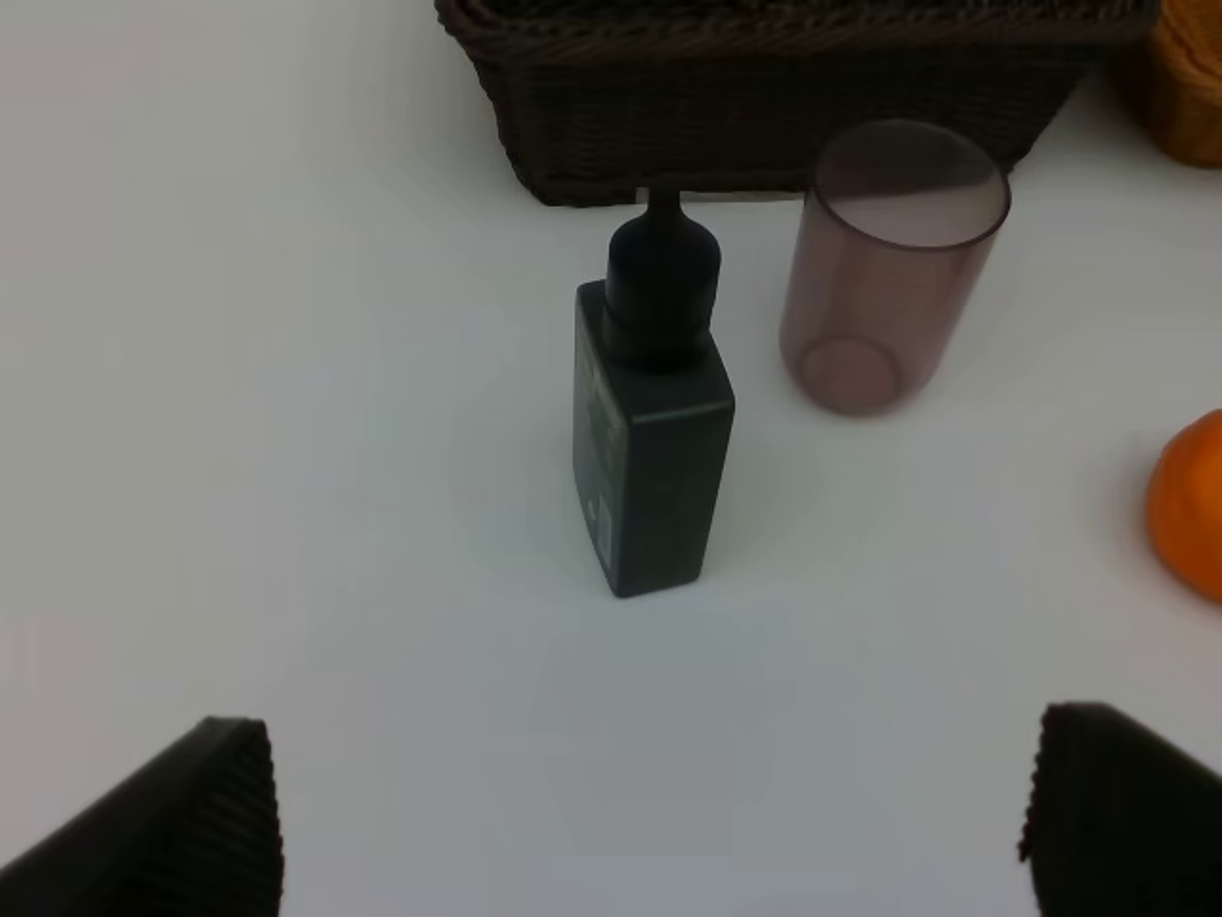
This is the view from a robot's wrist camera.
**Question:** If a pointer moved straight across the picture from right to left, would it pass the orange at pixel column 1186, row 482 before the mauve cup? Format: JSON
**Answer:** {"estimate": "yes"}

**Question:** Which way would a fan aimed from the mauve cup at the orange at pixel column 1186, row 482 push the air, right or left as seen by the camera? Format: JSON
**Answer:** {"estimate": "right"}

